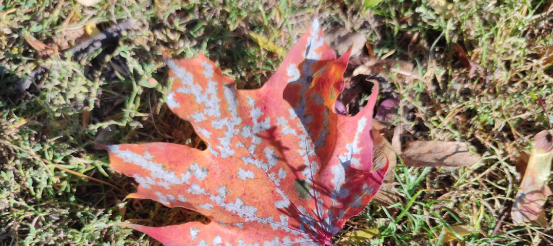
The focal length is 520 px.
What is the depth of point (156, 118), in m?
0.281
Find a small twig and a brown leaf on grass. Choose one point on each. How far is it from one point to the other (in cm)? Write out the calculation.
Small twig: pixel (99, 40), depth ≈ 28.6 cm
Brown leaf on grass: pixel (437, 154), depth ≈ 27.2 cm
Difference across the image ≈ 19.3 cm
Depth difference = 28.6 - 27.2 = 1.4 cm
Straight-line distance = √(difference across the image² + depth difference²) = √(19.3² + 1.4²) = 19.4 cm
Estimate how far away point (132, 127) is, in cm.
27.8
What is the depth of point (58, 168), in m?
0.277
